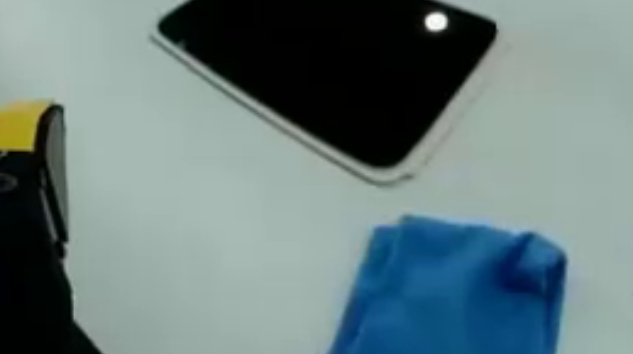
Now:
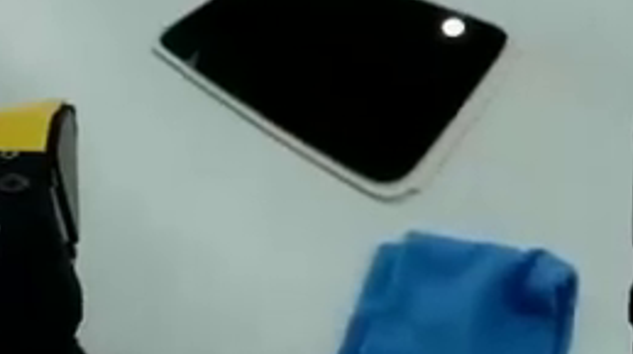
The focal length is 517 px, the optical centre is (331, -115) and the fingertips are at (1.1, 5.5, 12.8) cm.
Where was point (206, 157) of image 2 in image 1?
[203, 143]
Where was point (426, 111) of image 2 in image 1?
[419, 99]
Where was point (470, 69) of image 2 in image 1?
[461, 60]
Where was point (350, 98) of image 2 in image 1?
[345, 86]
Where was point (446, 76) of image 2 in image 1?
[437, 67]
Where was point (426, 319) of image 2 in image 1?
[420, 297]
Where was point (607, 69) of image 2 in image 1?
[596, 63]
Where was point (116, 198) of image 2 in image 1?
[111, 186]
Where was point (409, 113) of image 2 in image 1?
[403, 101]
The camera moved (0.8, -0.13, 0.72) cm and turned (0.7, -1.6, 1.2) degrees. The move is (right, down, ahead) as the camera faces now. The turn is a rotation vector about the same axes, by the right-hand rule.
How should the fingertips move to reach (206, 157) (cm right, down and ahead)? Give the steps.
In image 1: (203, 143)
Lens distortion: noticeable, but triangulation still works here
Without the rotation = (203, 143) rotated by (-0.7, 1.6, -1.2) degrees = (223, 152)
Shift in x = 223 - 206 = 17 px
Pixels from centre = 223 - 331 = -108 px
Depth = (focal length * move right - pixels from centre * move ahead) / shift = (517 * 0.8 - (-108) * 0.72) / 17 = (413.6 - (-77.76)) / 17 = 491.36 / 17 = 28.9 cm
Right of the camera ≈ -8.0 cm
Down from the camera ≈ 17.3 cm
From the fingertips = (right, down, depth) - fingertips = (-8.0, 17.3, 28.9) - (1.1, 5.5, 12.8) = (-9.1, 11.8, 16.1) cm
If I closed now, would that point be between the fingertips? no
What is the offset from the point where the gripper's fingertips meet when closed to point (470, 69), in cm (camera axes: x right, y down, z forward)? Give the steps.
In image 1: (461, 60)
Lens distortion: too large to triangulate
Depth by eye ≈ 32.4 cm
Right of the camera ≈ 9.4 cm
Down from the camera ≈ 12.4 cm
From the fingertips = (right, down, depth) - fingertips = (9.4, 12.4, 32.4) - (1.1, 5.5, 12.8) = (8.3, 6.9, 19.6) cm
If I closed now, would that point be between the fingertips? no
